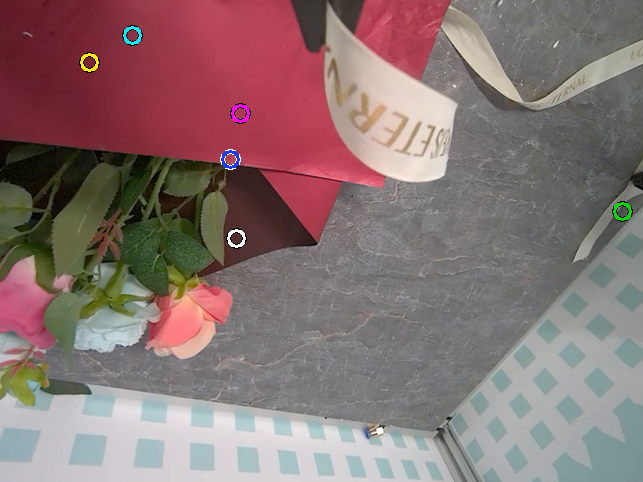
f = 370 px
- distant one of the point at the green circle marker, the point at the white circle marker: point at the green circle marker
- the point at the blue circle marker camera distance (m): 0.26
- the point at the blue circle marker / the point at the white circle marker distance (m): 0.11
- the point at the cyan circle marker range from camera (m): 0.19
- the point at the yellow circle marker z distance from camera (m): 0.19
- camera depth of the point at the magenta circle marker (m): 0.24
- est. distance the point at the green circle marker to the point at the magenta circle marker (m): 0.53
